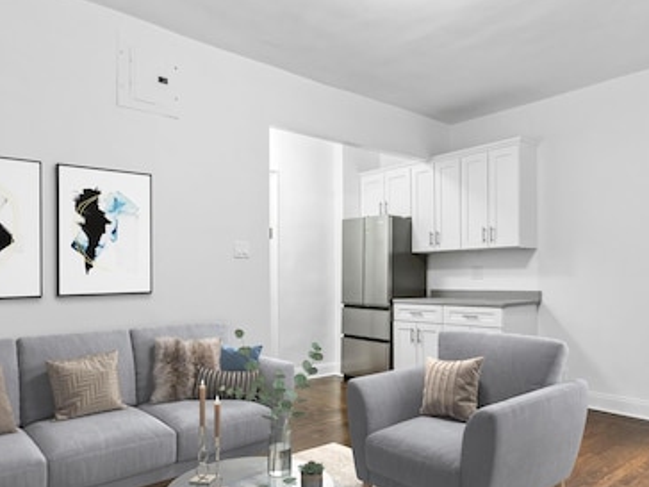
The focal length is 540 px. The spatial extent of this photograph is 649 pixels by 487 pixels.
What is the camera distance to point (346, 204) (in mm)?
6310

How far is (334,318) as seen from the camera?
629 cm

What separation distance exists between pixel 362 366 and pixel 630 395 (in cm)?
251

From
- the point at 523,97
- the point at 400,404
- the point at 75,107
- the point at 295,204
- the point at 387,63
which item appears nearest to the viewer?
the point at 400,404

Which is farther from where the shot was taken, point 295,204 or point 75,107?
point 295,204

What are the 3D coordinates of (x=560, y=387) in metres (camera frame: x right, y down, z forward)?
(1.08, 0.67, 2.43)

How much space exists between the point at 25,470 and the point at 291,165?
4.24 metres

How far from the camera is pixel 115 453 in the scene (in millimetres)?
2515

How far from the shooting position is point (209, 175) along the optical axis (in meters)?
3.94

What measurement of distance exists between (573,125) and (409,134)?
1520 millimetres

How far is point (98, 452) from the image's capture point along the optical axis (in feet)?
8.11

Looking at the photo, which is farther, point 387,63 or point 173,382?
point 387,63

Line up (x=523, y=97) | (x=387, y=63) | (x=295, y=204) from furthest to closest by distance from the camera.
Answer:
1. (x=295, y=204)
2. (x=523, y=97)
3. (x=387, y=63)

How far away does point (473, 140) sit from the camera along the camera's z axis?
5.76m

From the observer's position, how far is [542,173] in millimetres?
5071

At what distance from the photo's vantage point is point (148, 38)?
12.0 feet

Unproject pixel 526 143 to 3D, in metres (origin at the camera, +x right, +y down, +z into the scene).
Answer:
(1.86, -0.91, 5.00)

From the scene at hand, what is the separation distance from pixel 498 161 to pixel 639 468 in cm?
284

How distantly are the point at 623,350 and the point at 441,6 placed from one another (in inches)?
123

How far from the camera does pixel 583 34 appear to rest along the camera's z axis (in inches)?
148

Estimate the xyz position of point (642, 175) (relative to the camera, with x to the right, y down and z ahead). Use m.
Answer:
(2.60, -0.54, 4.43)

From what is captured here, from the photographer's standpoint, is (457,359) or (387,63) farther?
(387,63)

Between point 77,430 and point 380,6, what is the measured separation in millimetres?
2932
